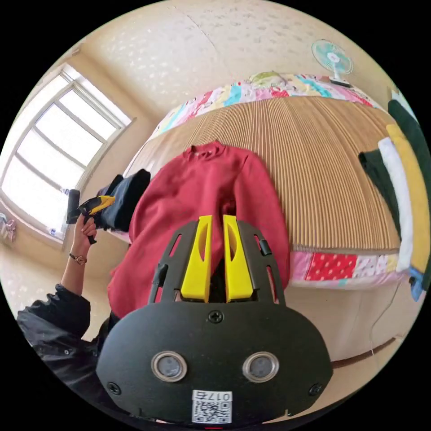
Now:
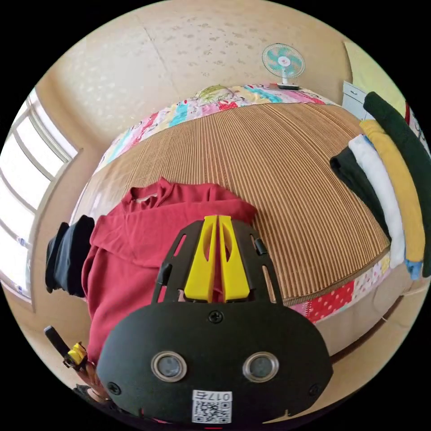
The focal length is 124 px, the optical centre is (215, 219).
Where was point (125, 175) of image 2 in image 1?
[182, 143]
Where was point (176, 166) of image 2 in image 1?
[229, 140]
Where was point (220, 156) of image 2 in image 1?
[267, 136]
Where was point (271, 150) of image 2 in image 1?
[311, 138]
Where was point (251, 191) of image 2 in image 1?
[286, 166]
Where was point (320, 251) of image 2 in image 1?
[331, 222]
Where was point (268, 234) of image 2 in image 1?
[293, 198]
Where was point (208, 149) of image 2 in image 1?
[258, 130]
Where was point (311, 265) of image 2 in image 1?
[322, 230]
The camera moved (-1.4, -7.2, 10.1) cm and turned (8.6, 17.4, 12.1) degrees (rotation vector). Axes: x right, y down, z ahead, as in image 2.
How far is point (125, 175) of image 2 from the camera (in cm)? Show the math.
Same point in image 1: (182, 143)
Lens distortion: too large to triangulate
Estimated depth ≈ 55.0 cm
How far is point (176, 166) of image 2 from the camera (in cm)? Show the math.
Same point in image 1: (229, 140)
Lens distortion: too large to triangulate
Estimated depth ≈ 44.1 cm
